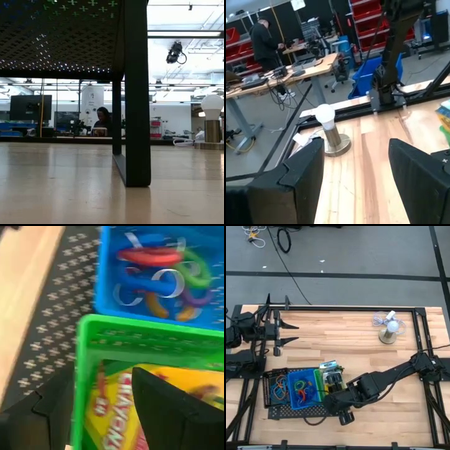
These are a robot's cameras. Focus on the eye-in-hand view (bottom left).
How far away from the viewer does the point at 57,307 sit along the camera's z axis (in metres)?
0.176

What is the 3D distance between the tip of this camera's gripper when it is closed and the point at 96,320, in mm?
36

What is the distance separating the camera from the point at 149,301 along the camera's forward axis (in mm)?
214

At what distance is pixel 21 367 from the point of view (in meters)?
0.157

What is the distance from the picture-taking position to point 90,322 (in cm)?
12.9

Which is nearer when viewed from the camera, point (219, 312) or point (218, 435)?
point (218, 435)

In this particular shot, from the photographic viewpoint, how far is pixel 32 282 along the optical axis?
1.007 ft

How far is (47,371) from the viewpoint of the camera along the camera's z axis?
0.163m

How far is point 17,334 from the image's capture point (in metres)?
0.286

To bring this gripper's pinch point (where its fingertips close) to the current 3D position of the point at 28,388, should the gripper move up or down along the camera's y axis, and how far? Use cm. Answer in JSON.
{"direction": "down", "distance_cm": 2.2}

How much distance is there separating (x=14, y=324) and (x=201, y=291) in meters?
0.249

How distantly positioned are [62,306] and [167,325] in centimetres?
9.1

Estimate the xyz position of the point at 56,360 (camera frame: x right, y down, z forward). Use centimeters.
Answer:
(-4.8, 1.9, 16.7)

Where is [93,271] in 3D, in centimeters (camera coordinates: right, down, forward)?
(-1.8, -6.5, 19.7)

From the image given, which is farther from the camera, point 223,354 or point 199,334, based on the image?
point 223,354

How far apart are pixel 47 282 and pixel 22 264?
169mm

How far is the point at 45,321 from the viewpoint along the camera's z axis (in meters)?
0.170

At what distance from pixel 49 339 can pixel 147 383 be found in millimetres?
108

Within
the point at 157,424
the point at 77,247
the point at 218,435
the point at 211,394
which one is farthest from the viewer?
the point at 77,247

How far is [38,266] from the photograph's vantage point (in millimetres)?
314

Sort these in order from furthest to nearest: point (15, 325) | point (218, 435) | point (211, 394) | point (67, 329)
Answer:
point (15, 325) > point (67, 329) > point (211, 394) > point (218, 435)

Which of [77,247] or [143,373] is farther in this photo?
[77,247]

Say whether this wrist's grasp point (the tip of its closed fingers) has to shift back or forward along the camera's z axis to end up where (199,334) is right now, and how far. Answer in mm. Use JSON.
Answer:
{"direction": "forward", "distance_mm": 45}

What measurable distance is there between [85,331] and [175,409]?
7.7 centimetres

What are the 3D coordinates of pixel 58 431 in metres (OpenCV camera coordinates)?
(-0.019, 0.033, 0.070)

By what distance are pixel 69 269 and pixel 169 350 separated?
120 mm

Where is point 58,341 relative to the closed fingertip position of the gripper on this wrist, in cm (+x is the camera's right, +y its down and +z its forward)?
(-4.3, -1.6, 6.1)
